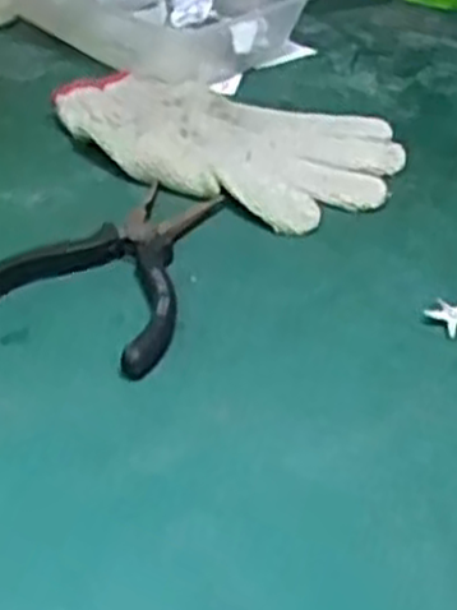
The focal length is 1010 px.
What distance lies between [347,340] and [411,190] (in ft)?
0.48

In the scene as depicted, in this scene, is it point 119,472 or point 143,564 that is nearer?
point 143,564

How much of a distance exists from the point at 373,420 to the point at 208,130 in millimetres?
242

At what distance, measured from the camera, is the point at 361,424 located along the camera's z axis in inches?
16.36

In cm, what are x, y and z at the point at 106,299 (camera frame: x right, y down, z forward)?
(-5.7, -0.3, 47.9)

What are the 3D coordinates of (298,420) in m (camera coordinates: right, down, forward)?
(0.029, 0.047, 0.416)

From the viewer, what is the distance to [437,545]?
1.192ft

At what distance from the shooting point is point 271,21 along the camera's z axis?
0.74 metres

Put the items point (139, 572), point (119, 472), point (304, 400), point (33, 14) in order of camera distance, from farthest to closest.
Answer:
point (33, 14) > point (304, 400) > point (119, 472) > point (139, 572)

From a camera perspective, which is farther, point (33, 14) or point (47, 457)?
point (33, 14)

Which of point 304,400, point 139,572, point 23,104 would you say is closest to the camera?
point 139,572

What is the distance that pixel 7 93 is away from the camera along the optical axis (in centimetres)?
66.6

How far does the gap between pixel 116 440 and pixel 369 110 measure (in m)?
0.35

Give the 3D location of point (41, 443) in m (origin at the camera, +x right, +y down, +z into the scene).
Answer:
(-0.072, 0.053, 0.396)

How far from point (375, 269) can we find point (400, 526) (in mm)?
170

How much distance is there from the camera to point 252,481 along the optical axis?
15.01 inches

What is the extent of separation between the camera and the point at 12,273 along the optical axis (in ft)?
1.57

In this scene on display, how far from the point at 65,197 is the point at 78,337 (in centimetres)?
13.7

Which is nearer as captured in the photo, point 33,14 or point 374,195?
point 374,195

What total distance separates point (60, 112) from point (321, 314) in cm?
23.2

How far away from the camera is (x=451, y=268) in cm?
50.4

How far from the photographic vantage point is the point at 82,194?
1.856 feet

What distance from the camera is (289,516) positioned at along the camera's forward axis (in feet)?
1.22
